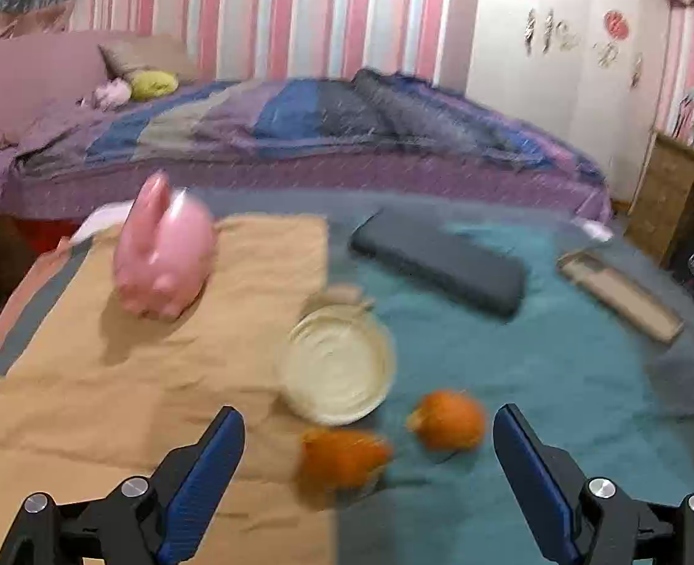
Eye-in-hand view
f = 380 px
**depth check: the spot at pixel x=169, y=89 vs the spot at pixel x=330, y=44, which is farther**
The spot at pixel x=330, y=44.

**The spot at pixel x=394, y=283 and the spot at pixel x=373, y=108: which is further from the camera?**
The spot at pixel x=373, y=108.

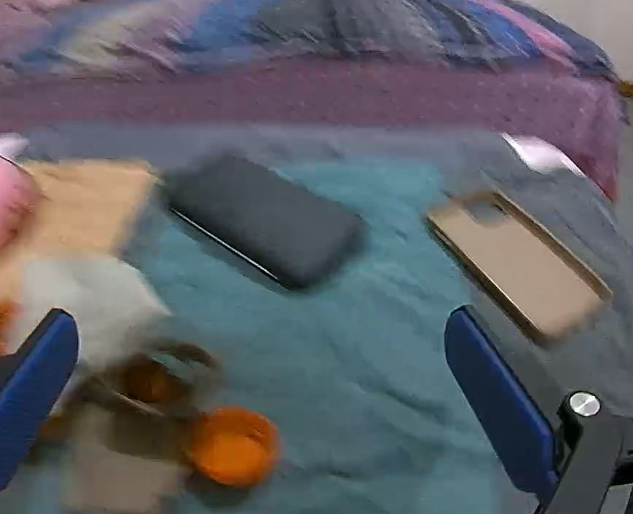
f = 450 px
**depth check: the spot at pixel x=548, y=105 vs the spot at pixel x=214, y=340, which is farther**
The spot at pixel x=548, y=105.

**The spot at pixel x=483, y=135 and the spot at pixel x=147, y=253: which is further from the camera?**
The spot at pixel x=483, y=135.

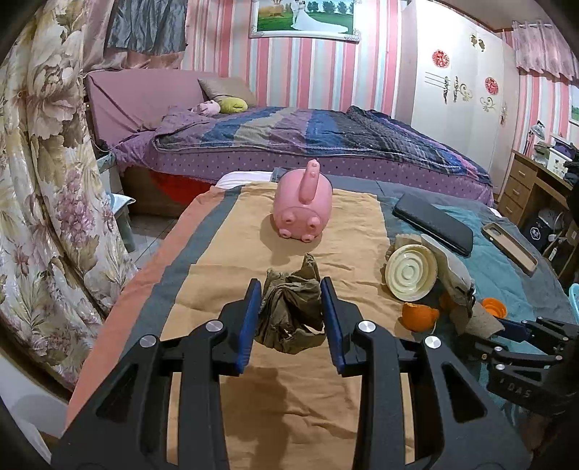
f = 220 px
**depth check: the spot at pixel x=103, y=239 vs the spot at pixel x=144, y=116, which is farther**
The spot at pixel x=144, y=116.

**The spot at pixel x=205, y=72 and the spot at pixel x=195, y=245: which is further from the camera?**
The spot at pixel x=205, y=72.

